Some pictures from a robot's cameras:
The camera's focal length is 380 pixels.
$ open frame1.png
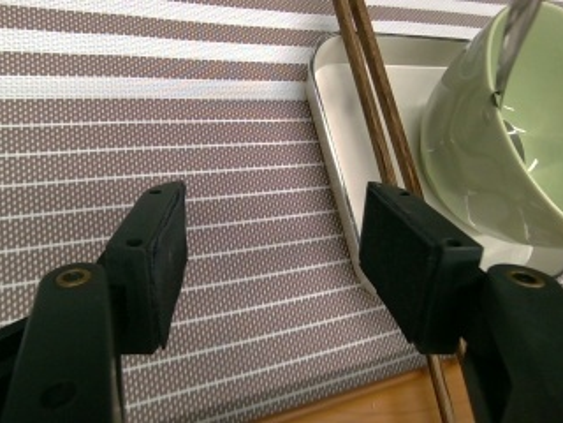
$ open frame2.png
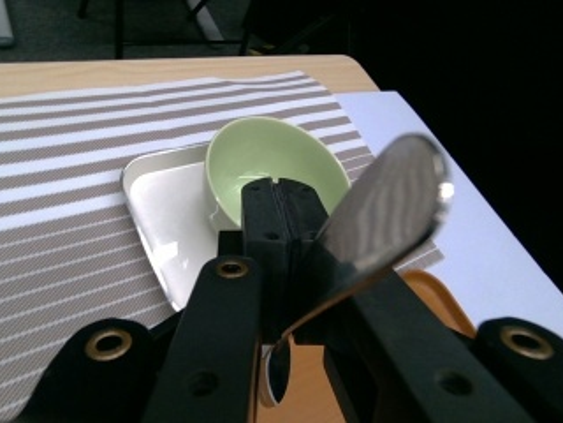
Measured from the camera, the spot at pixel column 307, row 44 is 146.4 cm away.
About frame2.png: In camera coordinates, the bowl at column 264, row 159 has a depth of 33.9 cm.
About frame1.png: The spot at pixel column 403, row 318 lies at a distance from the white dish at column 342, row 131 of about 13.4 cm.
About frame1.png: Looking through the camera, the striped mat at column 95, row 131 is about 15.7 cm away.
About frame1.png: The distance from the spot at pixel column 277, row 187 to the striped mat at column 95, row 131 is 8.5 cm.
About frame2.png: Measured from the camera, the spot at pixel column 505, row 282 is 43.6 cm away.
